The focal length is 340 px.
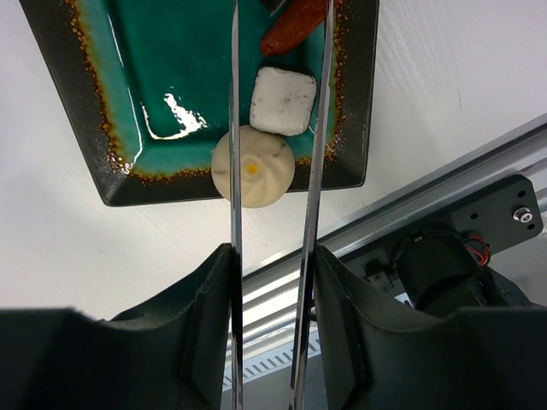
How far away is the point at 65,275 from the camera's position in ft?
1.10

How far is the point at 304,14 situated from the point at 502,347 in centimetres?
20.8

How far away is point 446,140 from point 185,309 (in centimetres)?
25.5

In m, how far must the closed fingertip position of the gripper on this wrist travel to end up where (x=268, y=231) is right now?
0.16

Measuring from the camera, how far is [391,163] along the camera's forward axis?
27.4cm

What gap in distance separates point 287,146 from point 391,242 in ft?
0.47

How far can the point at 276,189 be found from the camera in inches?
9.13

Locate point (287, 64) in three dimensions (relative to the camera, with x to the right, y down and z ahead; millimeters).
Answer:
(7, -95, 220)

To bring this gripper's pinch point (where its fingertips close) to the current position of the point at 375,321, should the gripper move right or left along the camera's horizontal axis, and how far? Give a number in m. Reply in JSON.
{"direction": "right", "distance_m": 0.021}

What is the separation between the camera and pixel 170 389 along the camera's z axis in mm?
63

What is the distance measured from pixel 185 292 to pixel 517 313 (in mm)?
76

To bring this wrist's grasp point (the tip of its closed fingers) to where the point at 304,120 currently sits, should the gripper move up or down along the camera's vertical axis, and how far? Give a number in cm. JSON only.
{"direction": "up", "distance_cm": 7.7}

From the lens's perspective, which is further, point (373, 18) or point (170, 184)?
point (170, 184)

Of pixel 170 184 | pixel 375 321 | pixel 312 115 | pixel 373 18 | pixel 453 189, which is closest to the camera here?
pixel 375 321

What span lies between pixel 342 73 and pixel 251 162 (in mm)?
84

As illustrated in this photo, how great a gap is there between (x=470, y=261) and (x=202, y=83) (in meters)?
0.25

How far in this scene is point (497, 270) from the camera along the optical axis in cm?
33.5

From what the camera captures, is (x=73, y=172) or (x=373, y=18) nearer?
(x=373, y=18)

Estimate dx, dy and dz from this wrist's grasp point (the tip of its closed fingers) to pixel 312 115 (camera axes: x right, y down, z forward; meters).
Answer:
(0.027, -0.085, 0.086)

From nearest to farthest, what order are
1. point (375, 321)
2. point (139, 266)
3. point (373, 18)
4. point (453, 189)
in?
point (375, 321)
point (373, 18)
point (453, 189)
point (139, 266)

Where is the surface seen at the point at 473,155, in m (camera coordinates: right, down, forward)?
(0.162, -0.044, 0.274)

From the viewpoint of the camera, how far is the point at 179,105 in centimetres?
23.9

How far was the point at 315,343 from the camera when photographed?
0.39 meters

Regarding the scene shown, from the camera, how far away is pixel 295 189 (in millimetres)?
259

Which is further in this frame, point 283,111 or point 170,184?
point 170,184

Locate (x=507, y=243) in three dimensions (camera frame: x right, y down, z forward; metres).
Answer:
(0.213, 0.033, 0.306)

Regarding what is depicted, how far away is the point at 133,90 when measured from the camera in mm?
231
